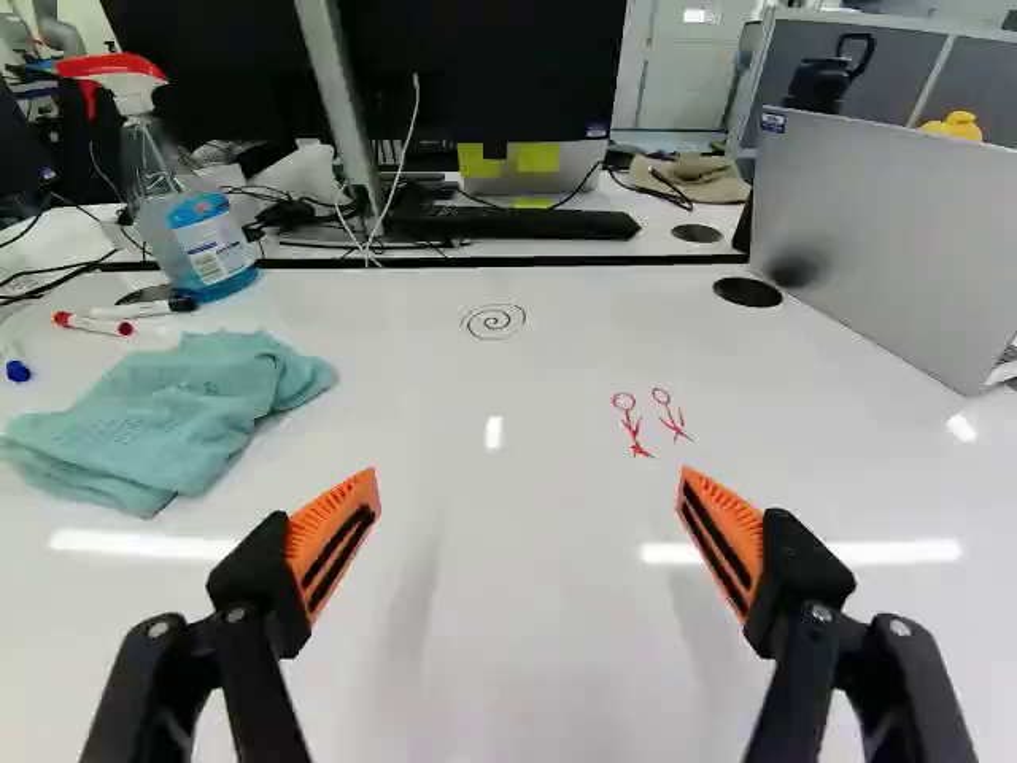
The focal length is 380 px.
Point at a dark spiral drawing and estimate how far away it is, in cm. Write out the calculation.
Location: (494, 323)
Edge pixels: (460, 324), (524, 319)
Span in the image = √((524 - 460)² + (324 - 319)²) = 64 px
Physical span ≈ 8.0 cm
Distance = focal length × physical span / span in the image = 380 × 8.0 / 64 = 47.5 cm
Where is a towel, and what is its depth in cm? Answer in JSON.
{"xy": [167, 417], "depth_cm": 30.5}
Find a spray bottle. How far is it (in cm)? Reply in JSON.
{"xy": [193, 215], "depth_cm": 45.6}
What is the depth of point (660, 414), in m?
0.341
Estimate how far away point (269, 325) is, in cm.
46.0
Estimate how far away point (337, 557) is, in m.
0.145
